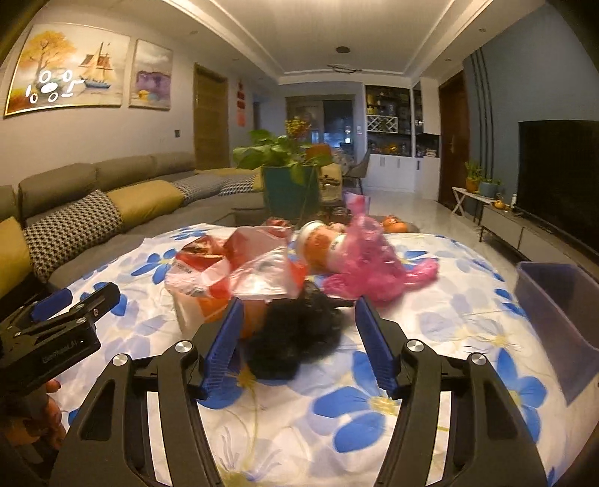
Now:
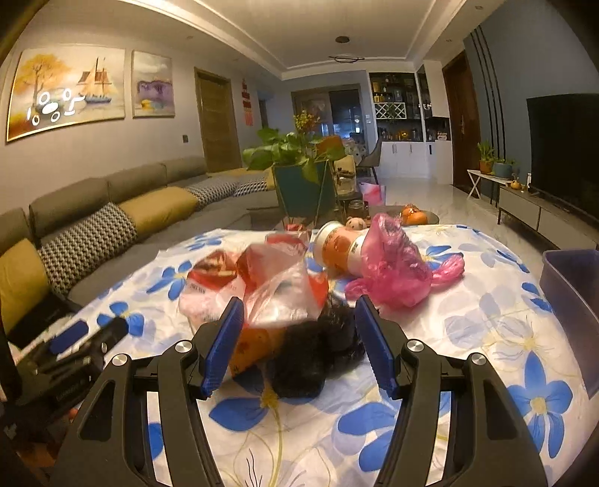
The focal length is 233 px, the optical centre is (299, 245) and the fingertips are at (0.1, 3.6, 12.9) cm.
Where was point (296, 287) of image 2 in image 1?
[277, 267]
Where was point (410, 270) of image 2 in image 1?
[386, 267]
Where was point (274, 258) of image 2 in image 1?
[259, 241]
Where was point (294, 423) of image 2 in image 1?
[270, 403]
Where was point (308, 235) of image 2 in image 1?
[291, 231]
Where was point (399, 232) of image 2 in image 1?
[377, 230]
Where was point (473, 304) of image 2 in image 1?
[445, 303]
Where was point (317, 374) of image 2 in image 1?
[292, 357]
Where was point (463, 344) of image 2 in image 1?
[434, 337]
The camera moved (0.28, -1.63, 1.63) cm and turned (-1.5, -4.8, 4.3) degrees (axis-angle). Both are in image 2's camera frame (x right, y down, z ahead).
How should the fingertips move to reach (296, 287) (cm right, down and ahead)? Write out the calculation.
Match in image 1: (277, 267)
Lens distortion: small
With the camera's turn undone = (277, 267) rotated by (1.5, 4.8, -4.3) degrees = (298, 262)
Shift in y = 262 − 287 = -25 px
Pixels from centre = 262 − 245 = 17 px
Depth = (focal length × move down − pixels from centre × move ahead) / shift = (233 × (-1.63) − 17 × 1.63) / (-25) = (-379.79 − 27.71) / (-25) = -407.5 / (-25) = 16.3 cm
Right of the camera = (x − centre x) × depth / focal length = (296 − 299) × 16.3 / 233 = -0.2 cm
Down from the camera = (y − centre y) × depth / focal length = (287 − 245) × 16.3 / 233 = 2.9 cm
From the fingertips = (right, down, depth) − fingertips = (-0.2, 2.9, 16.3) − (0.1, 3.6, 12.9) = (-0.3, -0.7, 3.4) cm
Between the fingers? no
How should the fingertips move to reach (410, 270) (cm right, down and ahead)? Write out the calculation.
Match in image 1: (386, 267)
Lens distortion: too large to triangulate
Depth ≈ 21.7 cm
Right of the camera ≈ 11.3 cm
Down from the camera ≈ 2.6 cm
From the fingertips = (right, down, depth) − fingertips = (11.3, 2.6, 21.7) − (0.1, 3.6, 12.9) = (11.2, -1.0, 8.8) cm
Between the fingers? no
